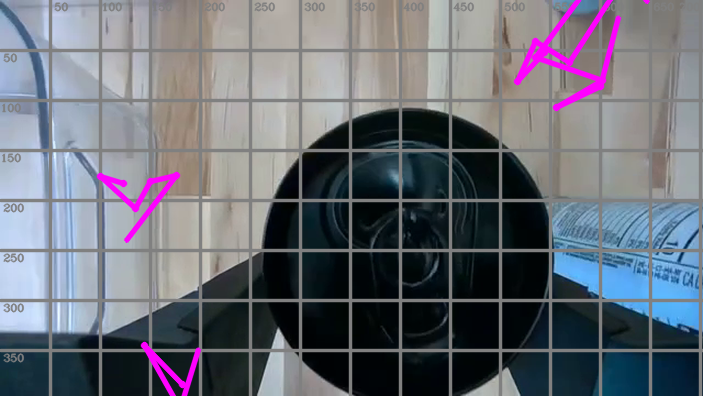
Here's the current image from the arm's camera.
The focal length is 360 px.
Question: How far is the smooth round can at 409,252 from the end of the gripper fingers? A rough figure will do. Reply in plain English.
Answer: Distance from the fingertips to the smooth round can at 409,252: 3 cm.

